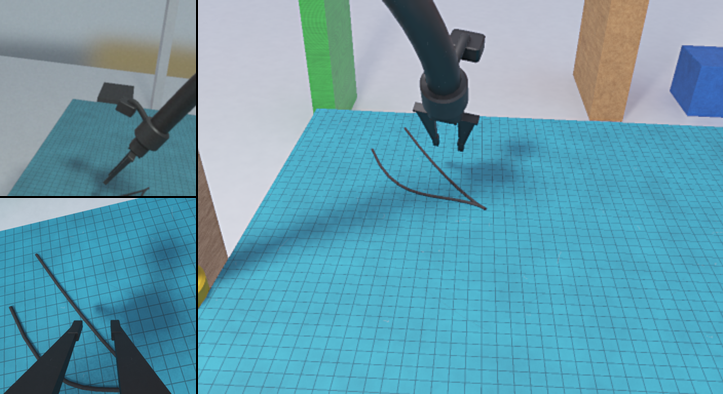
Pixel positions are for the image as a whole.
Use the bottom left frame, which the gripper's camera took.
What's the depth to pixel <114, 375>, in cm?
18.1 cm from the camera.
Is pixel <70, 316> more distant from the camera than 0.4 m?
no
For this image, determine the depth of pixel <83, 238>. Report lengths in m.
Roughly 0.247 m from the viewpoint.
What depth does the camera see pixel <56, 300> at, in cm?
About 22.2 cm.
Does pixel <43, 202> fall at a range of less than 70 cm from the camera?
no
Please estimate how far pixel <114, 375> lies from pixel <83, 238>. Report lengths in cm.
I get 21.8 cm.
